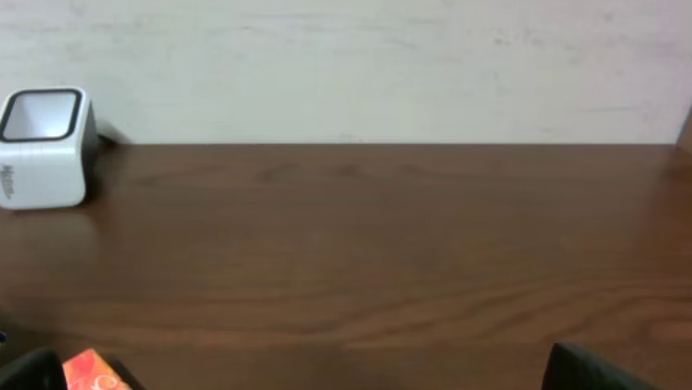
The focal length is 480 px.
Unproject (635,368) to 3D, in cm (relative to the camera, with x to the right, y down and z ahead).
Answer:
(18.6, 11.3, 32.0)

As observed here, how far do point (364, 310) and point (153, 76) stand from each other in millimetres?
383

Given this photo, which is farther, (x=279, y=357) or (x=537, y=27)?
(x=537, y=27)

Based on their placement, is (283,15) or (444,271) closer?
(444,271)

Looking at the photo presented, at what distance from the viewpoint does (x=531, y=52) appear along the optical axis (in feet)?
1.95

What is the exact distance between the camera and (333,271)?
38.4 cm

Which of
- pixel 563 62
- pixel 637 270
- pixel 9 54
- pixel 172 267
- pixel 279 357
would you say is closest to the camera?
pixel 279 357

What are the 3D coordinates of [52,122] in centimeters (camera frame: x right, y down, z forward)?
(-29.1, -7.2, 44.5)

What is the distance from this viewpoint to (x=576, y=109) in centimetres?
63.8

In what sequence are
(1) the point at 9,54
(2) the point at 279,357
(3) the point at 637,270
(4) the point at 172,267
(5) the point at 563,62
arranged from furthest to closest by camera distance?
1. (5) the point at 563,62
2. (1) the point at 9,54
3. (3) the point at 637,270
4. (4) the point at 172,267
5. (2) the point at 279,357

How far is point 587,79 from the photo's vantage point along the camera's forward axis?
0.62 m

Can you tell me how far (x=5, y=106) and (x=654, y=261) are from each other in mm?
625

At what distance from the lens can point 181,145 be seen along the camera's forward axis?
0.58m

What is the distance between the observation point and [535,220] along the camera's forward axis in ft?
1.57

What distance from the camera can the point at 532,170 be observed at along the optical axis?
0.58 meters

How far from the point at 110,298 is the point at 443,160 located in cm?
40.3

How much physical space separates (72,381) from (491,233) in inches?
14.12

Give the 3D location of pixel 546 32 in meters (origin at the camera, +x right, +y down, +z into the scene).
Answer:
(0.230, -0.187, 0.586)

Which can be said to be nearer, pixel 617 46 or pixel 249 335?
pixel 249 335

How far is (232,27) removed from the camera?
532 millimetres

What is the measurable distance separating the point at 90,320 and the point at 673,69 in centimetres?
70.3

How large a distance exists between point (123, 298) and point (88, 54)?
328mm

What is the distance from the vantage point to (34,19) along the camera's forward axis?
1.632ft
